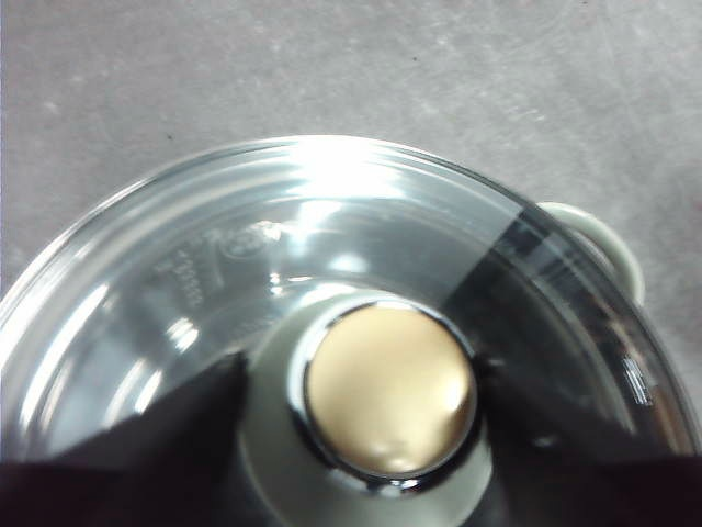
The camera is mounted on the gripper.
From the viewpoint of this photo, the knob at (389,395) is 11.1 centimetres away.
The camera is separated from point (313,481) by 11.7 centimetres.
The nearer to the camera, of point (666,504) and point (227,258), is point (666,504).
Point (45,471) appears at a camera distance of 6.0 centimetres.
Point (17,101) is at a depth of 36.6 centimetres.
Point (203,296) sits 21.3 centimetres from the camera.
